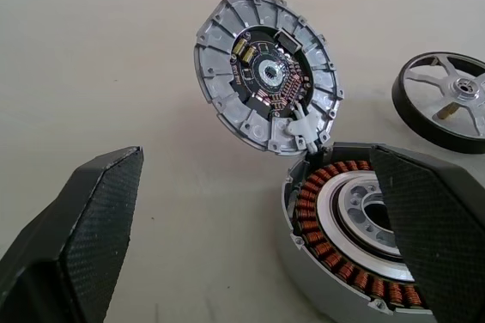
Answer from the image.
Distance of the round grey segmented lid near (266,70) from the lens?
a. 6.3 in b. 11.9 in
a
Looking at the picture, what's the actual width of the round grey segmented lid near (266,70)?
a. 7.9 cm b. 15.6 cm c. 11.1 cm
a
